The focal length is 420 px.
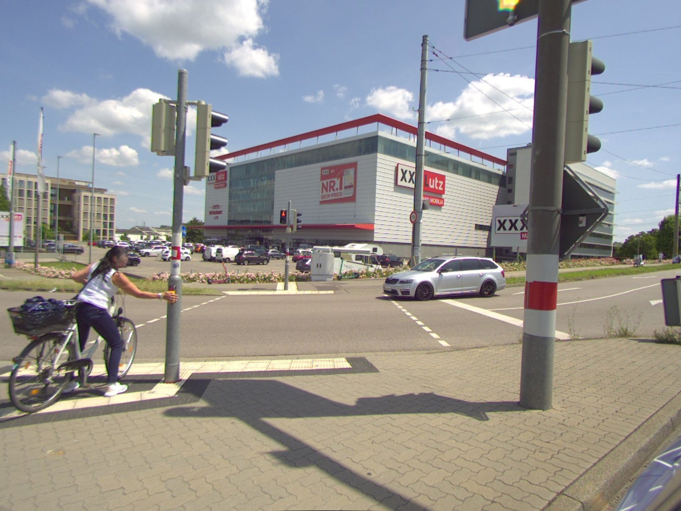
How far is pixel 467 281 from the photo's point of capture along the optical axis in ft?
48.1

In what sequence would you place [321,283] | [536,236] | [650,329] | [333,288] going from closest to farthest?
[650,329]
[333,288]
[321,283]
[536,236]

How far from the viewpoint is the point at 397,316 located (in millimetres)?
10160

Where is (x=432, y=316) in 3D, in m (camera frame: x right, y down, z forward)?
(2.19, 1.41, 10.23)

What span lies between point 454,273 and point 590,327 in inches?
233

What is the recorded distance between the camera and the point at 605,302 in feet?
42.9

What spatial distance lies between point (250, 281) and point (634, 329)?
54.3 feet

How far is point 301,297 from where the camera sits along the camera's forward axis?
1456 centimetres

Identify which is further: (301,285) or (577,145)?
(301,285)

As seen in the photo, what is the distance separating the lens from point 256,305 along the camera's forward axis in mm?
12239

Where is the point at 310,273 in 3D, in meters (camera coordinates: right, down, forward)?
(-1.57, 0.92, 22.14)

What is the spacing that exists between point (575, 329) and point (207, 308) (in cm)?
878

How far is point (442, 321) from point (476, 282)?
19.9ft

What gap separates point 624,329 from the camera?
25.1ft

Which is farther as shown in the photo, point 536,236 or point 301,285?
point 536,236

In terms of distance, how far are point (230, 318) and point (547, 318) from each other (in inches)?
290

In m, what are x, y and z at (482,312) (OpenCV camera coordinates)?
(3.59, 1.38, 10.83)

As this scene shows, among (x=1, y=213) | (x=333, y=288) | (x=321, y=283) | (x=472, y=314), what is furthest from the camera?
(x=1, y=213)

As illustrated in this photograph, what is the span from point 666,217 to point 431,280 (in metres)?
83.8

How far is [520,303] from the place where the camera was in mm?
12801

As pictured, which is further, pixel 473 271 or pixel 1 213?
pixel 1 213

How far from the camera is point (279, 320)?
937 centimetres

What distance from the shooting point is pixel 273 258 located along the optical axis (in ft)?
223
